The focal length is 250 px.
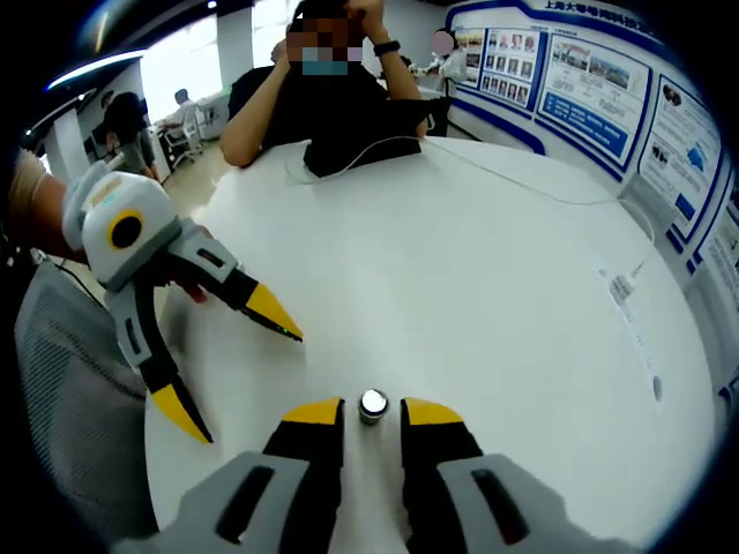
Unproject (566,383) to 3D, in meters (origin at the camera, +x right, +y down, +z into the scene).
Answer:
(0.178, 0.092, 0.159)

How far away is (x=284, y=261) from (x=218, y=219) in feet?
0.510

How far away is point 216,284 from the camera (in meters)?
0.137

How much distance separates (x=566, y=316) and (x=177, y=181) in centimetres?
353.3

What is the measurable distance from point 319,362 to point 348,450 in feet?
0.229

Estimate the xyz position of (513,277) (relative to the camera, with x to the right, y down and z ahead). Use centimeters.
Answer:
(15.3, -0.7, 23.6)

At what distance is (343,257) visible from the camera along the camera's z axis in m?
0.244

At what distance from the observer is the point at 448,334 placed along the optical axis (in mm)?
194

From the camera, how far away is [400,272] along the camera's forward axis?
0.233 m

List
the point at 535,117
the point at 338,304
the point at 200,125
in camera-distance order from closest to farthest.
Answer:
the point at 338,304, the point at 535,117, the point at 200,125

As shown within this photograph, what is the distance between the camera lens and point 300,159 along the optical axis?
0.409 meters

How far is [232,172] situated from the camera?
39.2cm

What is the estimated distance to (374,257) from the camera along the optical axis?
24.5cm

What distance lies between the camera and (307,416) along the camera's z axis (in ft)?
0.258

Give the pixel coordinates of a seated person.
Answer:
(336,104)

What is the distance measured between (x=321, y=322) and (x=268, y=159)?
1.321 feet

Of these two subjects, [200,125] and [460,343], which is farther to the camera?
[200,125]

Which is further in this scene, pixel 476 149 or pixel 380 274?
pixel 476 149
